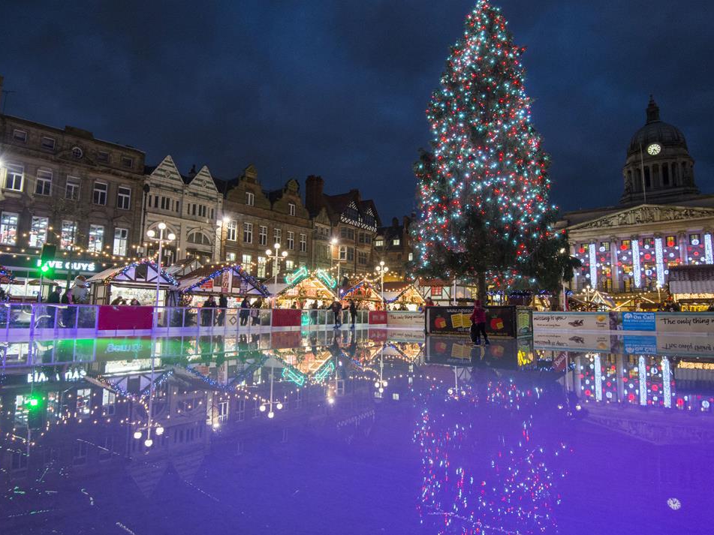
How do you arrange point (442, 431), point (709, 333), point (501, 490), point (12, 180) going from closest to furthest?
point (501, 490), point (442, 431), point (709, 333), point (12, 180)

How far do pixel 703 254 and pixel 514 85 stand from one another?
198 ft

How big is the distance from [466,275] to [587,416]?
18.3 metres

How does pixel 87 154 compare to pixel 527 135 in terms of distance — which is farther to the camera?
pixel 87 154

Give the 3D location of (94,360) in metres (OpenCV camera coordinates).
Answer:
(-5.91, 2.11, 10.53)

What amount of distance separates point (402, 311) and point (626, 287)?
163 ft

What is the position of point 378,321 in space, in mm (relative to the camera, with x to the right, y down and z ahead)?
(1666, 4030, 33679)

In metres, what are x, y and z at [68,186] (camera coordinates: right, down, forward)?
(-21.14, -5.97, 34.29)

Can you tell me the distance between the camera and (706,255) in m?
63.1

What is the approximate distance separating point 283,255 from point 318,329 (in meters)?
21.3

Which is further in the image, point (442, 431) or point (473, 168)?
point (473, 168)

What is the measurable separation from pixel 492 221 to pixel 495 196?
48.0 inches

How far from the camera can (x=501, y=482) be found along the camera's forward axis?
10.9 feet

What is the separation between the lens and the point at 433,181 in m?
22.5

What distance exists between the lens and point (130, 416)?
5301 millimetres

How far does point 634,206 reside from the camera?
70106 mm

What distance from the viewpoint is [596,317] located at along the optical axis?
24440 millimetres

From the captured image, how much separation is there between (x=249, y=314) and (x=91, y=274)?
52.2ft

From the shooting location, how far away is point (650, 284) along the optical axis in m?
63.4

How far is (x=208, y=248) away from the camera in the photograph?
4163cm

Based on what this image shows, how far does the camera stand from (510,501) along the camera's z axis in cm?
301

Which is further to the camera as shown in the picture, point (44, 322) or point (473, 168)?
point (473, 168)

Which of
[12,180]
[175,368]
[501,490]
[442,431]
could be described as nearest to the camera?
[501,490]
